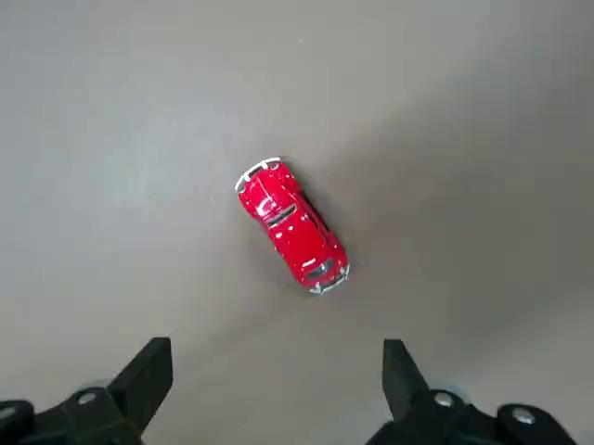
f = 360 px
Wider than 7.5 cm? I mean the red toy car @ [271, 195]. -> no
